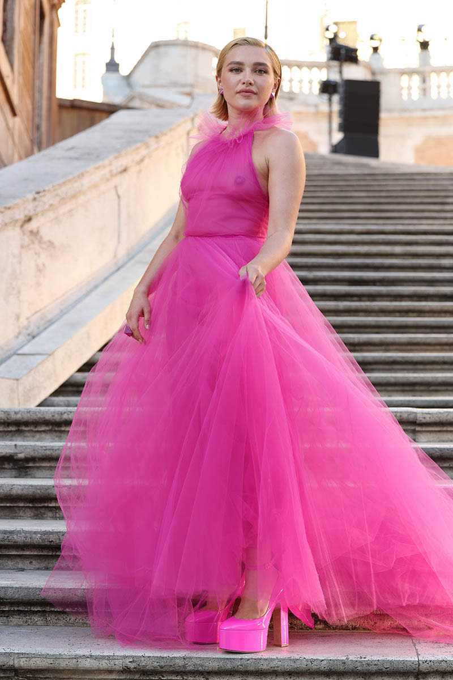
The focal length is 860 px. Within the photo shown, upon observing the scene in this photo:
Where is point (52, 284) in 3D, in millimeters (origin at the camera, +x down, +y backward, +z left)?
(-332, -5191, 1048)

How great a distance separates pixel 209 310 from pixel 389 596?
0.99 meters

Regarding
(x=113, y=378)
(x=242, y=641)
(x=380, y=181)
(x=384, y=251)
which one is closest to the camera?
(x=242, y=641)

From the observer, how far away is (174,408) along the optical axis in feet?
8.27

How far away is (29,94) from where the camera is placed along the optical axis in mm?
12508

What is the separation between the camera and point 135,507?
2529 mm

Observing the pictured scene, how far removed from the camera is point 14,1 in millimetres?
10906

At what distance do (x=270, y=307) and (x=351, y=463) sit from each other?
0.53 metres

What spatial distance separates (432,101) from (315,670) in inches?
939

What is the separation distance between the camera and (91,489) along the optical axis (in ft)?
8.70

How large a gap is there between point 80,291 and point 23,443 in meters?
1.88

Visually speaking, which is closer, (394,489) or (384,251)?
(394,489)

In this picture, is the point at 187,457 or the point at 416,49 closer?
the point at 187,457

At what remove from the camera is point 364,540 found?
2.46m

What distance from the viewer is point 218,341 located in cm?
250

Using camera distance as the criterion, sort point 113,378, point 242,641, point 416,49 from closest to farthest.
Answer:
point 242,641, point 113,378, point 416,49

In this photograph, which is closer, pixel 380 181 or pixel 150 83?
pixel 380 181

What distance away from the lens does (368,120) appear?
1920 cm

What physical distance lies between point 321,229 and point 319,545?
568cm

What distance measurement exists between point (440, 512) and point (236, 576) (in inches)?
26.2

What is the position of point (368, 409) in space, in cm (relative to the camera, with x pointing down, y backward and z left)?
(21, -256, -42)

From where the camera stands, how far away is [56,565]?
2.75 metres

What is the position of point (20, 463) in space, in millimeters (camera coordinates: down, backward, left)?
(546, -3807, 908)
